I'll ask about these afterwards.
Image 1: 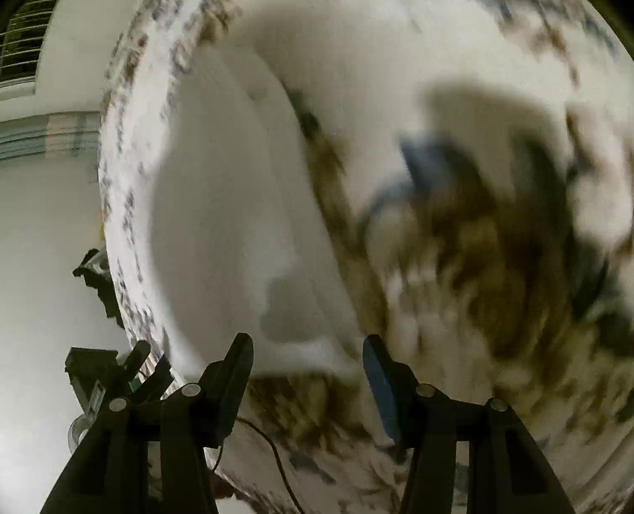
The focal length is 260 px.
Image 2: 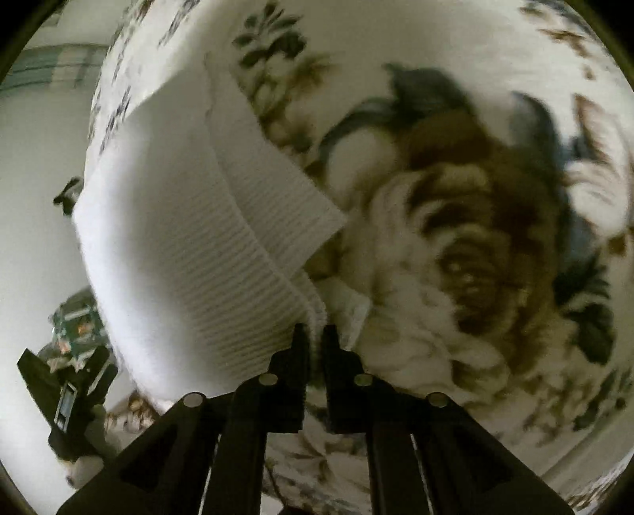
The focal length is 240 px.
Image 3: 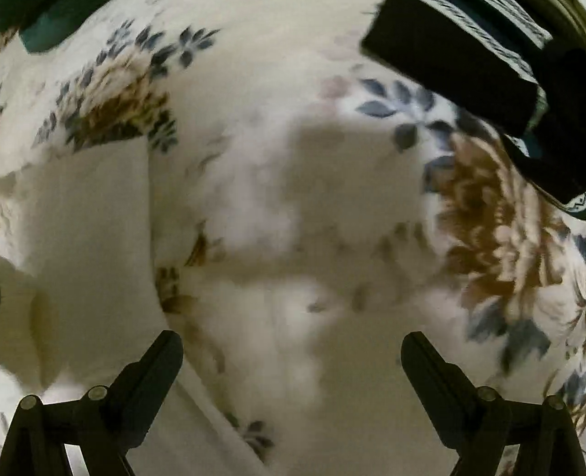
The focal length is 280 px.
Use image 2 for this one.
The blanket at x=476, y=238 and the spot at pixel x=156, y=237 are 18.7 centimeters apart.
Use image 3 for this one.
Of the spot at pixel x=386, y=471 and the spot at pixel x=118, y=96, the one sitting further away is the spot at pixel x=118, y=96.
